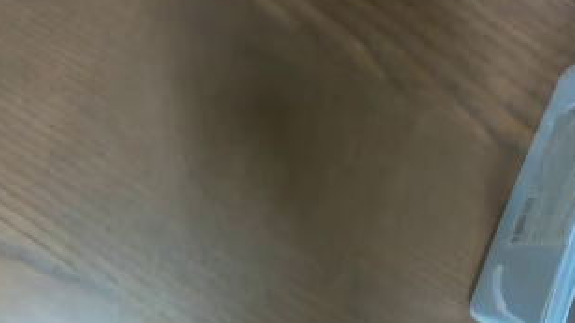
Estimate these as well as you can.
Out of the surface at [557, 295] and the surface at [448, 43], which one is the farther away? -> the surface at [448, 43]
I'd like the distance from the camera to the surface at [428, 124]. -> 36.7 centimeters
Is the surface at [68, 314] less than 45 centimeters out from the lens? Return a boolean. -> true
